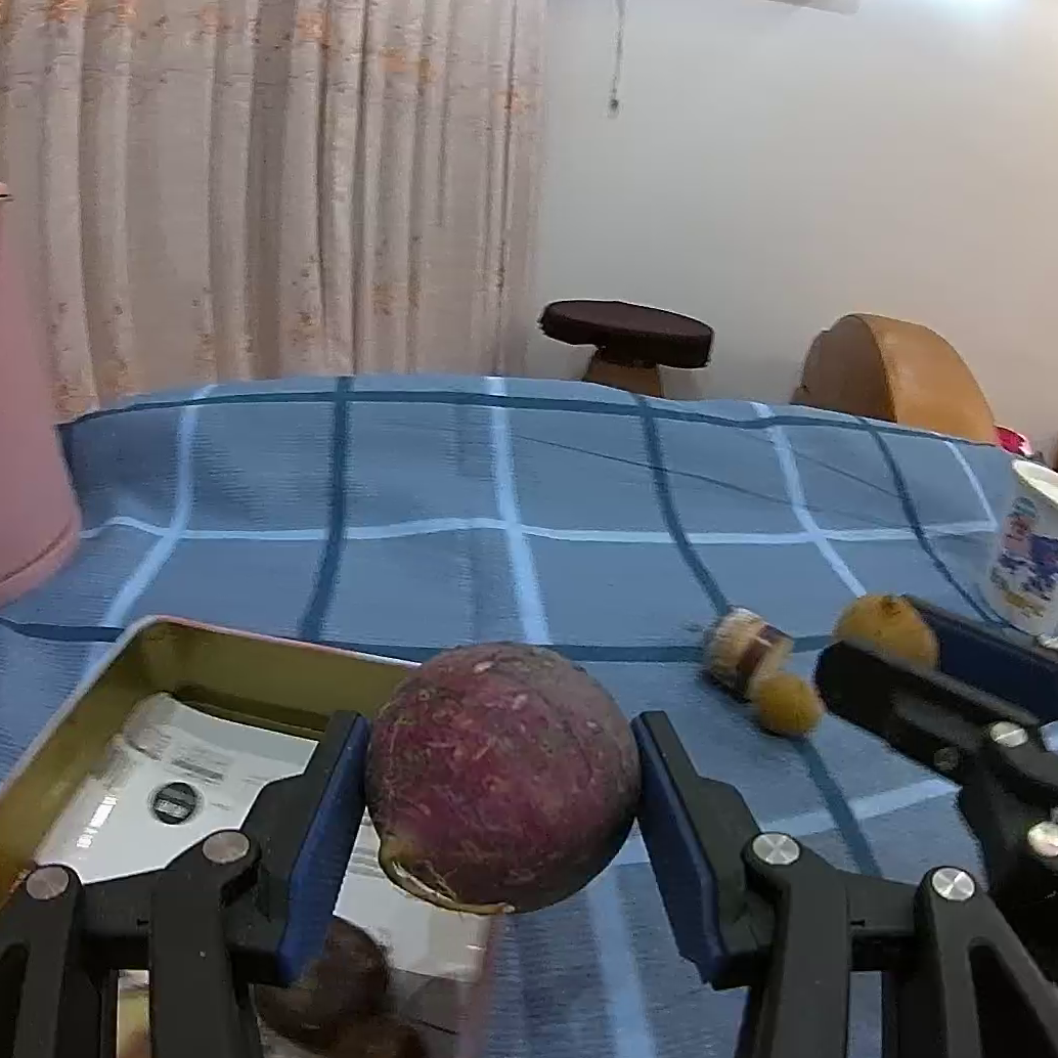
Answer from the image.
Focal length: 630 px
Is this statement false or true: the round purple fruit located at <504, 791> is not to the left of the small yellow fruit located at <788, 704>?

False.

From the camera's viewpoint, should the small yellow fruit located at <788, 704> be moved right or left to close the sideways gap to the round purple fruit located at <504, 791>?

Left.

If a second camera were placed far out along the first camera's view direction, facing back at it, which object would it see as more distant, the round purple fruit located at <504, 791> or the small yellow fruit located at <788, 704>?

The round purple fruit.

